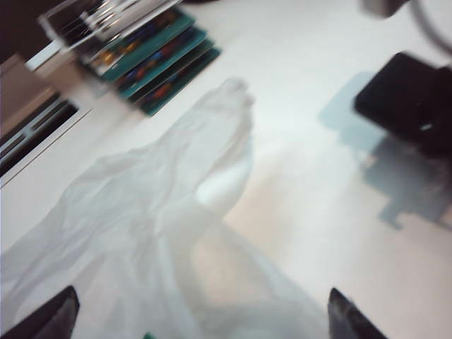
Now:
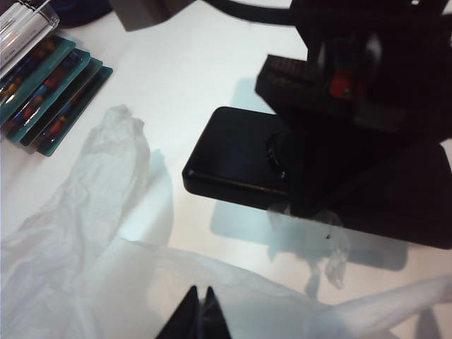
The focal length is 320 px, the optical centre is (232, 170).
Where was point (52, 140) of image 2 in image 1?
[153, 105]
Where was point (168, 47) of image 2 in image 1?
[279, 41]
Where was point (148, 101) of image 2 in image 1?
[251, 88]
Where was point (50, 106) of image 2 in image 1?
[160, 73]
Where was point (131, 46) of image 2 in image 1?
[243, 33]
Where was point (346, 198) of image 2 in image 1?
out of view
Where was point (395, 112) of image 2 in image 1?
moved
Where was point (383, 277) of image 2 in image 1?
out of view
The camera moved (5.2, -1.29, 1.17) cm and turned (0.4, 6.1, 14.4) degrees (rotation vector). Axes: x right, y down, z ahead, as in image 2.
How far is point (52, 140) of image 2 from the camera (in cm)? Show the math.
In image 1: (153, 105)
Lens distortion: small
Without the rotation = (153, 105) rotated by (-0.4, -6.1, -14.4) degrees = (102, 132)
Disparity in x = 102 - 52 = 50 px
Pixels from centre = 102 - 232 = -130 px
Depth = (focal length * move right - pixels from centre * move ahead) / disparity = (320 * 5.2 - (-130) * 1.17) / 50 = (1664 - (-152.1)) / 50 = 1816.1 / 50 = 36.3 cm
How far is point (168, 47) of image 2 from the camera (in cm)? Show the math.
In image 1: (279, 41)
Lens distortion: small
Without the rotation = (279, 41) rotated by (-0.4, -6.1, -14.4) degrees = (212, 41)
Disparity in x = 212 - 168 = 44 px
Pixels from centre = 212 - 232 = -20 px
Depth = (focal length * move right - pixels from centre * move ahead) / disparity = (320 * 5.2 - (-20) * 1.17) / 44 = (1664 - (-23.4)) / 44 = 1687.4 / 44 = 38.4 cm
